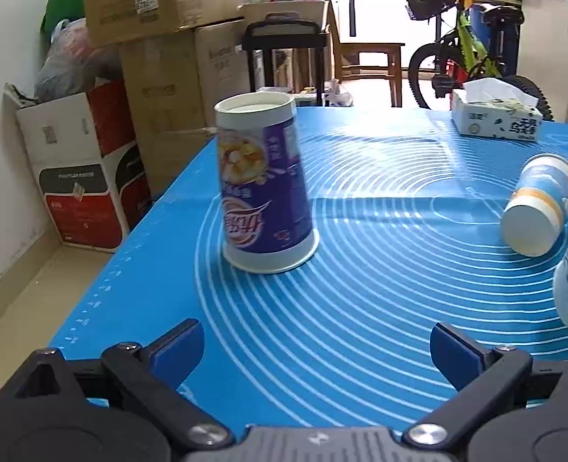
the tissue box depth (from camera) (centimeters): 47
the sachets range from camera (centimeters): not in frame
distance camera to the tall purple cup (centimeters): 26
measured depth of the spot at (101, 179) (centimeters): 96
